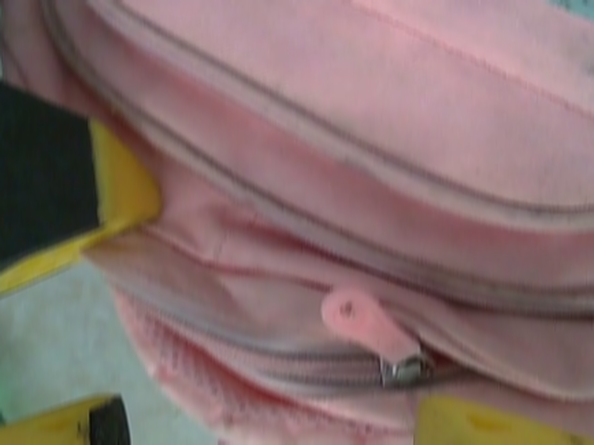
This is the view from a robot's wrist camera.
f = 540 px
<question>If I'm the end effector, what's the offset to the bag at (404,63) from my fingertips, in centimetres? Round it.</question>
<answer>right: 3 centimetres, then up: 5 centimetres, then forward: 7 centimetres</answer>
